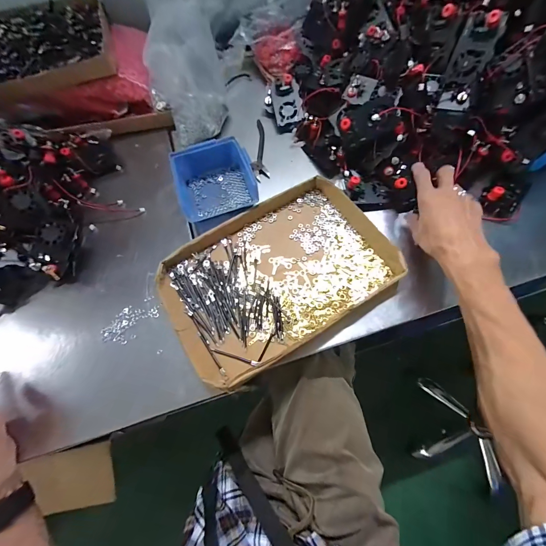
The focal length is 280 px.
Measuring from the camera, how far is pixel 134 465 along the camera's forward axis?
0.76m

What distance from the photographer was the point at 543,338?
111.9 cm

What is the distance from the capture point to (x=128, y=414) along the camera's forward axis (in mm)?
380

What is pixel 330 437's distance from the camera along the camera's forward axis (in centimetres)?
41.4

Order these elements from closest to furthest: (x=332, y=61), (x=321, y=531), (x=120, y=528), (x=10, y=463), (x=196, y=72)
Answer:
(x=10, y=463)
(x=321, y=531)
(x=196, y=72)
(x=332, y=61)
(x=120, y=528)

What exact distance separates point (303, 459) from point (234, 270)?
12.19 inches

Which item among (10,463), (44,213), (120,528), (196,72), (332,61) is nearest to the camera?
(10,463)

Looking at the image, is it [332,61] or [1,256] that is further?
[332,61]

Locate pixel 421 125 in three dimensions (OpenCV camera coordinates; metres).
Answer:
(0.251, -0.247, 0.463)

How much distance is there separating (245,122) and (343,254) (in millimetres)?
389

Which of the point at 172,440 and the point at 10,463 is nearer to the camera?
the point at 10,463

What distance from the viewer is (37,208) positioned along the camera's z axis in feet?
1.40

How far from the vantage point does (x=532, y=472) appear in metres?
0.27

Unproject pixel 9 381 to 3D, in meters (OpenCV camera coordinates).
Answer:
(-0.390, 0.160, 0.412)

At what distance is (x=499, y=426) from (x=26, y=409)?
24.01 inches

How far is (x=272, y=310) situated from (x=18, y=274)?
409 mm

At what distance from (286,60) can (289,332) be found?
0.58 meters

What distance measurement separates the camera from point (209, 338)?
407mm

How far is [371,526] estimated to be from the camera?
38.8 centimetres

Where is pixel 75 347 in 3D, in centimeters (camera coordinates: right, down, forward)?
(-30.0, 11.3, 42.3)

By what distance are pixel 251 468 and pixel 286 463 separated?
0.208 ft

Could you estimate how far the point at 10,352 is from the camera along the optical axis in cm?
43.1

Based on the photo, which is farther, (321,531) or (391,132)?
(391,132)
